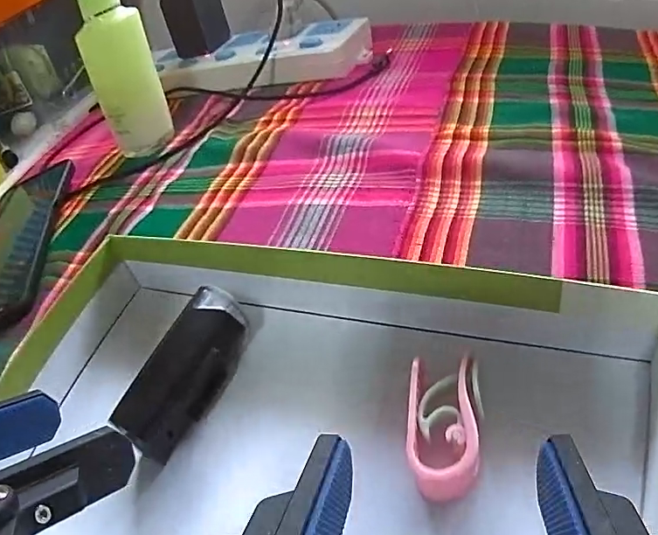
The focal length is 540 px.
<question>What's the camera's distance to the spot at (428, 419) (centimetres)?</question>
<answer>15.7 centimetres.</answer>
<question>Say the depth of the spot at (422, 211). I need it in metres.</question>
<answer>0.254 metres.</answer>
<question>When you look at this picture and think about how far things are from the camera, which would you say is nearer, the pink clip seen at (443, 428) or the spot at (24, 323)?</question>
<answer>The pink clip seen at (443, 428).</answer>
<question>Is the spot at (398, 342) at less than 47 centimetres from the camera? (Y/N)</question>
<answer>Y.</answer>
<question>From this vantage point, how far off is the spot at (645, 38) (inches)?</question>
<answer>14.6 inches.</answer>
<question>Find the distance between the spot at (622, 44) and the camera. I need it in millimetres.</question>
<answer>365 millimetres.</answer>
